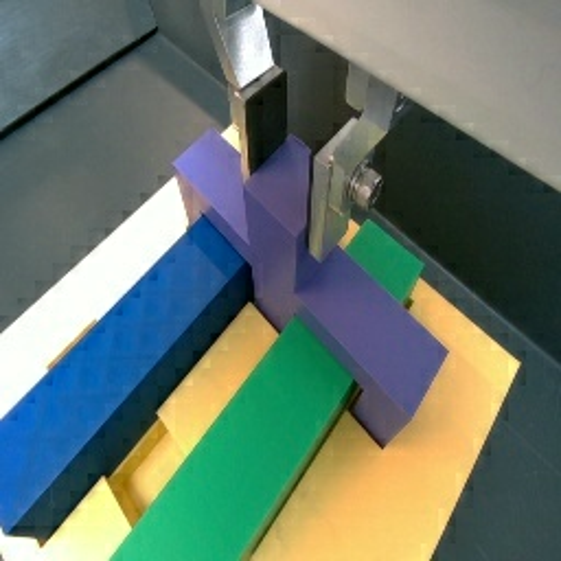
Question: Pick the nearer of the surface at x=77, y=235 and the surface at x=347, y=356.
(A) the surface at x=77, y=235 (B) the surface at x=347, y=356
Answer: B

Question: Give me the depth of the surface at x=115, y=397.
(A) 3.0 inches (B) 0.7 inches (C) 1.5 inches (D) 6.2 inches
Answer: D

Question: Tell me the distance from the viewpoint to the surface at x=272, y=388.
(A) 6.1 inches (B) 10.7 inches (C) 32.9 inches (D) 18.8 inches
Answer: A

